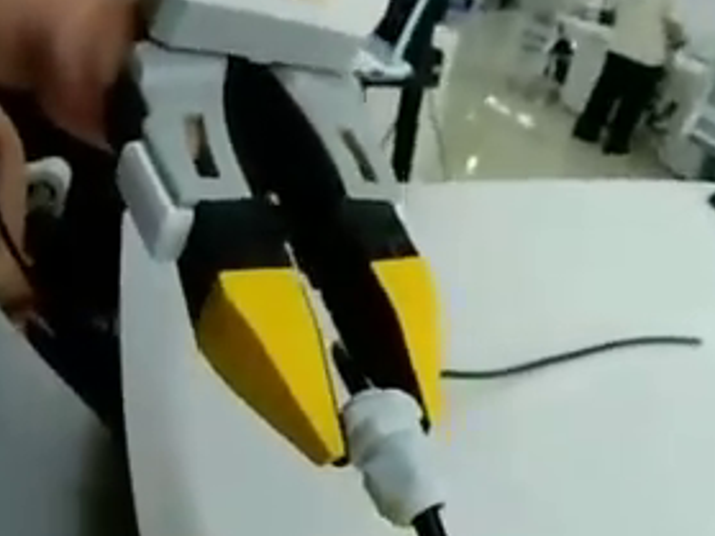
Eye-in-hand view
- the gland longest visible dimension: 3.2 centimetres
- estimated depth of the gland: 12.1 centimetres
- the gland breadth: 1.8 centimetres
